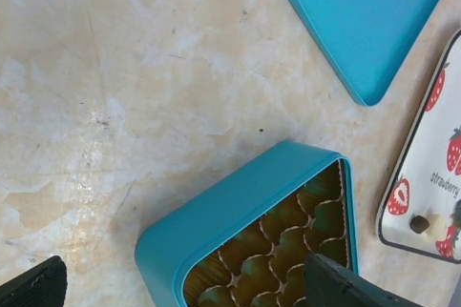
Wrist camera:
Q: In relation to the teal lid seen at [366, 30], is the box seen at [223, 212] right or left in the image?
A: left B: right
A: A
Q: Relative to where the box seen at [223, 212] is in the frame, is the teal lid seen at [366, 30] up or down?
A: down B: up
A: B
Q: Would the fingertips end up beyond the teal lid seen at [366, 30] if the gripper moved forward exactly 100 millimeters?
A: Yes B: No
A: B
